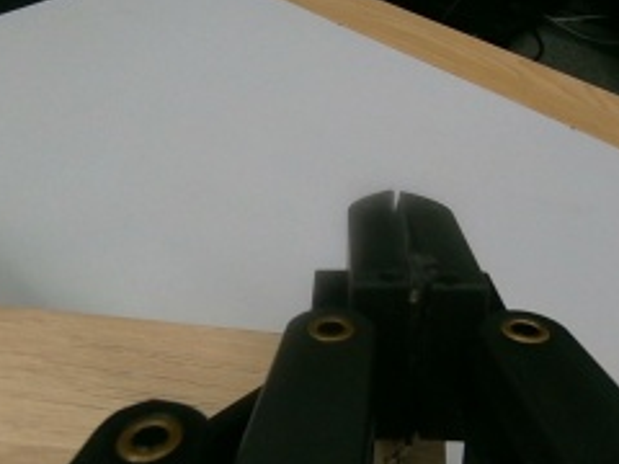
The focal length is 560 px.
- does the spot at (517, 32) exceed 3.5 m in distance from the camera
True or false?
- false
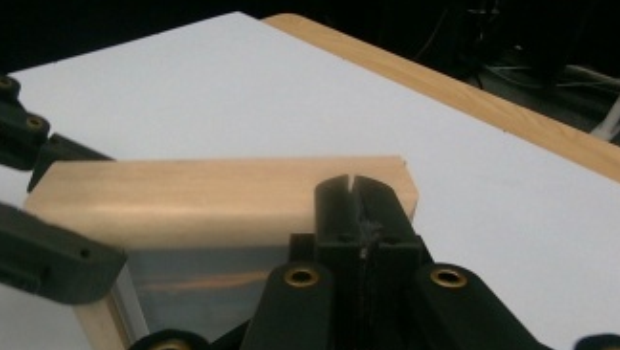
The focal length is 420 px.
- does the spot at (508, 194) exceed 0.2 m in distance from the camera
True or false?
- true
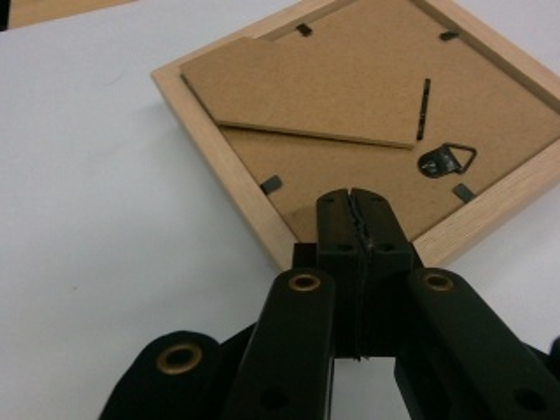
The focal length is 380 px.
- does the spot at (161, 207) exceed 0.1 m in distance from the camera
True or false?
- true
